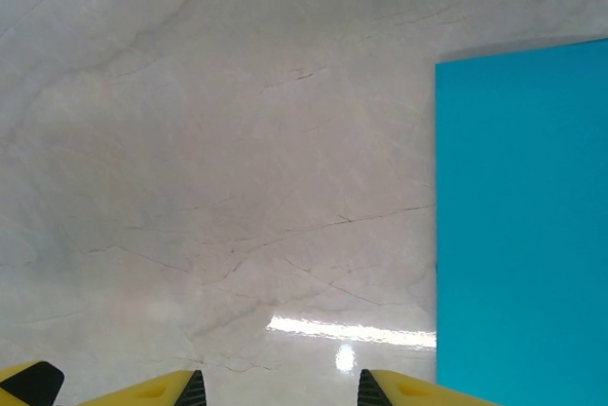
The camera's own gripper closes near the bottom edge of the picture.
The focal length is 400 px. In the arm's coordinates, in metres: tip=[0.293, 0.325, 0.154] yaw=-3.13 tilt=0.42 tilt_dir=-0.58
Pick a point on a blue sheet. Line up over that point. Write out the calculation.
Blue sheet: at (522, 117)
Going straight down, the gripper lands at: (369, 245)
Offset right in the picture ≈ 0.067 m
Offset up in the picture ≈ 0.065 m
Picture right, in the arm's axes = (cos(yaw), sin(yaw)) = (cos(-3.13), sin(-3.13)) = (-1.000, -0.012)
Picture up, in the arm's axes = (-sin(yaw), cos(yaw)) = (0.012, -1.000)
Move = offset right × picture right + offset up × picture up = 0.067 × (-1.000, -0.012) + 0.065 × (0.012, -1.000) = (-0.066, -0.066) m
New position = tip + move = (0.293, 0.325) + (-0.066, -0.066) = (0.227, 0.259) m
Distance to move = √((-0.066)² + (-0.066)²) = 0.093 m
Lined up already (within 0.02 m)? 0.093 ≥ 0.02, so no
